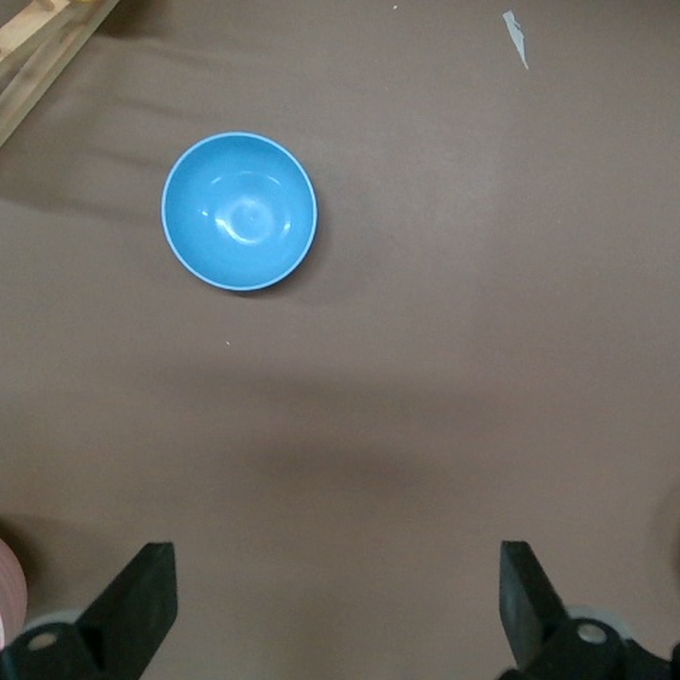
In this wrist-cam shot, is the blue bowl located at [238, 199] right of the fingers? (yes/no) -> No.
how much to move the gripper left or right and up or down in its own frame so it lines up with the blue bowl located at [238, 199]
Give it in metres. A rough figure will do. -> left: 0.12, up: 0.17
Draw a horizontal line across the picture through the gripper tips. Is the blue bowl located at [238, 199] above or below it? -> Above.
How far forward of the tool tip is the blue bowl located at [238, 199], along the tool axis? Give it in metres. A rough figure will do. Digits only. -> 0.36
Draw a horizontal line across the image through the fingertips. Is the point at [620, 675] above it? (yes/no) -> No.
